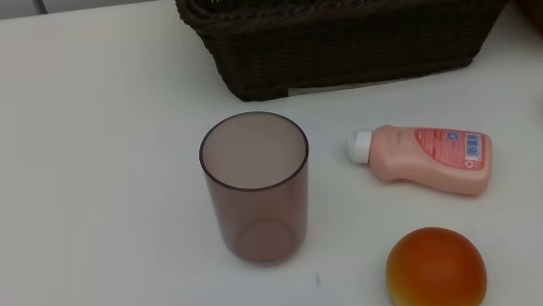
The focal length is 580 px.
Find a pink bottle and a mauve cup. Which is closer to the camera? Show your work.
Pink bottle: pixel (443, 159), depth ≈ 44.9 cm
Mauve cup: pixel (254, 154), depth ≈ 39.1 cm
Compare the depths: 39.1 < 44.9
Closer: mauve cup
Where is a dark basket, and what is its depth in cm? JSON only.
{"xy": [278, 36], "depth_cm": 46.4}
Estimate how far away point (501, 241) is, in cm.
44.3
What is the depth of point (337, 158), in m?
0.493
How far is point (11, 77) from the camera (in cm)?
54.8
